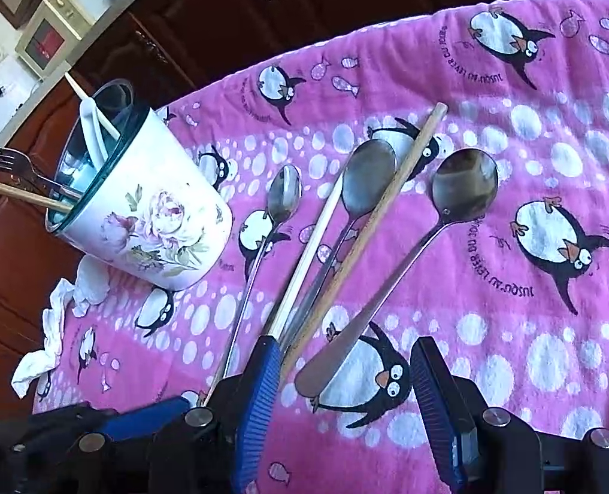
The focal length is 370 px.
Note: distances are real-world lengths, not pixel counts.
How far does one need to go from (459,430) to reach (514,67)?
0.214 meters

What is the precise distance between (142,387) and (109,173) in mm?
156

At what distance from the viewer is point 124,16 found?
32.76 inches

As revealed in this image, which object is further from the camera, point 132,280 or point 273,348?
point 132,280

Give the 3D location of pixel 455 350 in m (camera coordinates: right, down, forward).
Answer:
(0.066, 0.046, 0.148)

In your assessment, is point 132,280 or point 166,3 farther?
point 166,3

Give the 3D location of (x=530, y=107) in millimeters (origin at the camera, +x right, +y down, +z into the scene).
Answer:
(135, -87, 183)

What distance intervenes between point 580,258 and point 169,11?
1.063m

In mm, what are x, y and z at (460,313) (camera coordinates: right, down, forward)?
(71, 30, 156)

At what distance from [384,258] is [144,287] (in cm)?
22.8

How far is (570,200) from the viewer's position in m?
0.150

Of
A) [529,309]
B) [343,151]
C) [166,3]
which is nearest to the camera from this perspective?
[529,309]

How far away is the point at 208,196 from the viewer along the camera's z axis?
27.2cm

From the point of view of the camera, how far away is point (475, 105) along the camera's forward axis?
204mm

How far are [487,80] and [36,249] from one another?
1.236m

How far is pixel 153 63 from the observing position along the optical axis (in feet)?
3.229

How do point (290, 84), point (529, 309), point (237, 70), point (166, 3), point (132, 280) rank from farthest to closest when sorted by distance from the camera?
point (237, 70), point (166, 3), point (132, 280), point (290, 84), point (529, 309)

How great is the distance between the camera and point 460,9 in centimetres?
20.2

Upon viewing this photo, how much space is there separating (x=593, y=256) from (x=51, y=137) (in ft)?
4.462

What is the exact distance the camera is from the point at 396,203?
0.699 feet

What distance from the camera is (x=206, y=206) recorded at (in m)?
0.268

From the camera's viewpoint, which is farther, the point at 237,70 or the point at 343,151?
the point at 237,70

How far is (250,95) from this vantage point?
12.61 inches
